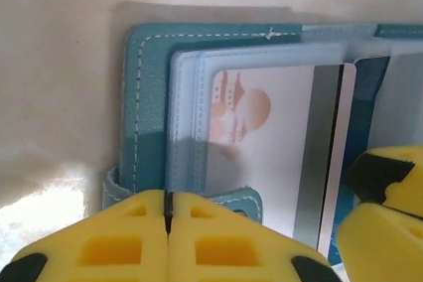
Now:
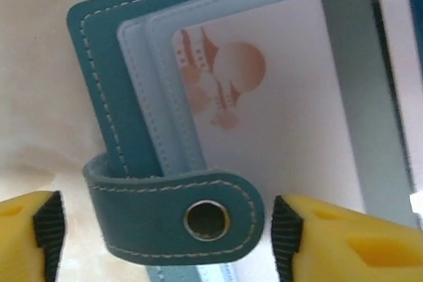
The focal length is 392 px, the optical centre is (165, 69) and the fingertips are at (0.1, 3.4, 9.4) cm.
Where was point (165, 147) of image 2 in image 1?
[178, 169]
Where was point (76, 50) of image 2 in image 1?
[127, 66]
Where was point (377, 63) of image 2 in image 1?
[329, 125]
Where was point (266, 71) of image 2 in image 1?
[268, 117]
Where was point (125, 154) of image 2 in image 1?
[138, 173]
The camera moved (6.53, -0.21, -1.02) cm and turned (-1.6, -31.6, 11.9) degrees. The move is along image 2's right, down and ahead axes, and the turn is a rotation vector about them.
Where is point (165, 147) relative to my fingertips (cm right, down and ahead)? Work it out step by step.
Same point in image 1: (178, 169)
Lens distortion: small
Corrected for the turn = (178, 169) rotated by (1.6, 31.6, -11.9) degrees = (448, 146)
Disparity in x = 448 - 165 = 283 px
Pixels from centre = 448 - 165 = 283 px
Depth = (focal length × move right - pixels from centre × move ahead) / disparity = (392 × 6.53 - 283 × (-1.02)) / 283 = (2559.76 - (-288.66)) / 283 = 2848.42 / 283 = 10.1 cm
Right of the camera = (x - centre x) × depth / focal length = (165 - 165) × 10.1 / 392 = 0.0 cm
Down from the camera = (y - centre y) × depth / focal length = (147 - 69) × 10.1 / 392 = 2.0 cm
Offset = (right, down, depth) - fingertips = (0.0, 2.0, 10.1) - (0.1, 3.4, 9.4) = (-0.1, -1.4, 0.7) cm
Between the fingers? maybe
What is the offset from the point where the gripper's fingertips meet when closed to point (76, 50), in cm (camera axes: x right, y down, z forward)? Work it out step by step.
Same point in image 1: (127, 66)
Lens distortion: small
Corrected for the turn = (127, 66) rotated by (1.6, 31.6, -11.9) degrees = (354, 38)
Disparity in x = 354 - 76 = 278 px
Pixels from centre = 354 - 165 = 189 px
Depth = (focal length × move right - pixels from centre × move ahead) / disparity = (392 × 6.53 - 189 × (-1.02)) / 278 = (2559.76 - (-192.78)) / 278 = 2752.54 / 278 = 9.9 cm
Right of the camera = (x - centre x) × depth / focal length = (76 - 165) × 9.9 / 392 = -2.2 cm
Down from the camera = (y - centre y) × depth / focal length = (50 - 69) × 9.9 / 392 = -0.5 cm
Offset = (right, down, depth) - fingertips = (-2.2, -0.5, 9.9) - (0.1, 3.4, 9.4) = (-2.3, -3.9, 0.5) cm
Between the fingers? no
